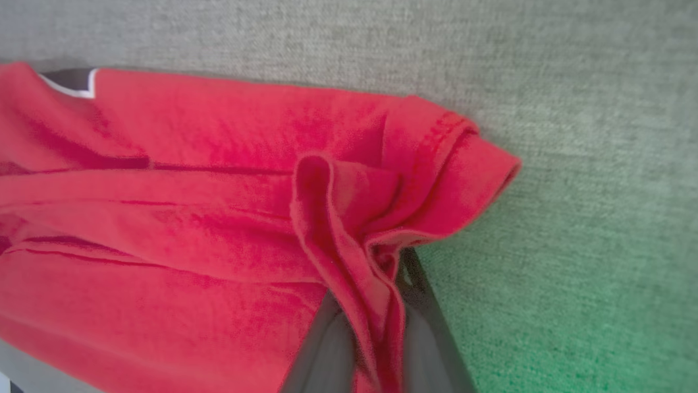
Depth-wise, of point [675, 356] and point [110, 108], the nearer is point [675, 356].
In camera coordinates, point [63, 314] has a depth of 12.8 cm.
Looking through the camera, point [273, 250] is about 9.3 cm away.
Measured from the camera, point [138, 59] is 11.6 cm away.
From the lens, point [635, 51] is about 6.3 cm away.
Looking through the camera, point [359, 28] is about 8.5 cm away.
